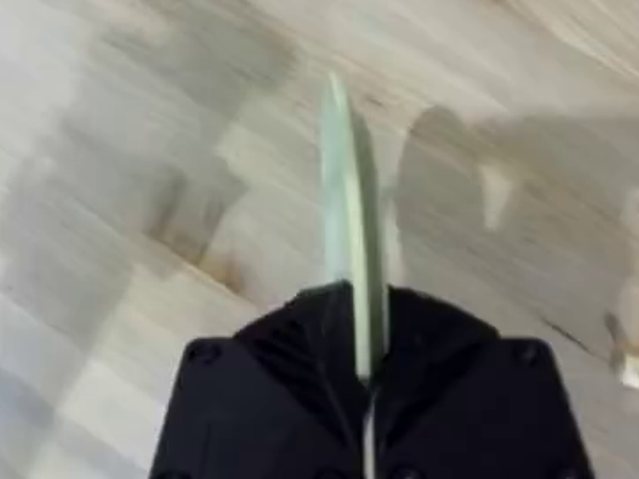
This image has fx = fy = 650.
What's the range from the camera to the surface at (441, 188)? 0.375 m.
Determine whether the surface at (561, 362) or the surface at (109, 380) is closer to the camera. The surface at (561, 362).
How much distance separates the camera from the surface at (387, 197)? 0.383 m.
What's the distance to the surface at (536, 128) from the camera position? 0.359 m.
